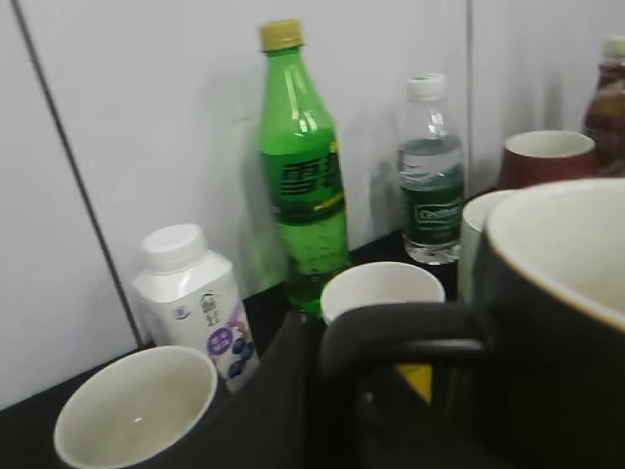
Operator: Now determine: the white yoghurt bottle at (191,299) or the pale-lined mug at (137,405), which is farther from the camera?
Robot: the white yoghurt bottle
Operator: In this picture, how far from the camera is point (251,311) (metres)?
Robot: 0.406 m
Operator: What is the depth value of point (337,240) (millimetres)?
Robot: 356 mm
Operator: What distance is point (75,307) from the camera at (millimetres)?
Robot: 357 mm
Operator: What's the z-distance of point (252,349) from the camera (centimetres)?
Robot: 32.8 cm
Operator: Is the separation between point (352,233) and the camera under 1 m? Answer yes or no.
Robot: yes
